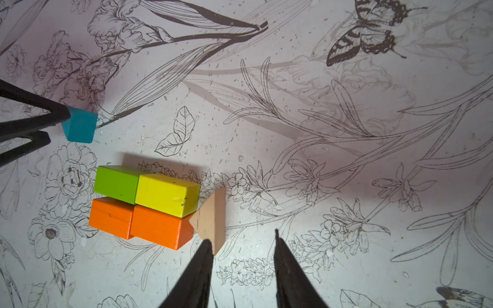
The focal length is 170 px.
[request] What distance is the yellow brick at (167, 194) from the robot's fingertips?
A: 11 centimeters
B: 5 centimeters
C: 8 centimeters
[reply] A: 11 centimeters
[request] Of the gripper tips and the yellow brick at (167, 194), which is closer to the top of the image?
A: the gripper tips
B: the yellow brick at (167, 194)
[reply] B: the yellow brick at (167, 194)
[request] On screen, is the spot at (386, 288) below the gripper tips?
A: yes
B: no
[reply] A: yes
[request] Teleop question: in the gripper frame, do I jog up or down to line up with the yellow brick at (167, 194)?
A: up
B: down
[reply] B: down
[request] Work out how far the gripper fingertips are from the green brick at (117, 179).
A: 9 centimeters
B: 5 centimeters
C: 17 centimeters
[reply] C: 17 centimeters
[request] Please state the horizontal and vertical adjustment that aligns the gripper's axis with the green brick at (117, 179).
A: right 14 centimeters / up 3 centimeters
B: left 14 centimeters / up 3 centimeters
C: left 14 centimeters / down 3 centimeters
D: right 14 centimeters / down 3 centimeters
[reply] C: left 14 centimeters / down 3 centimeters
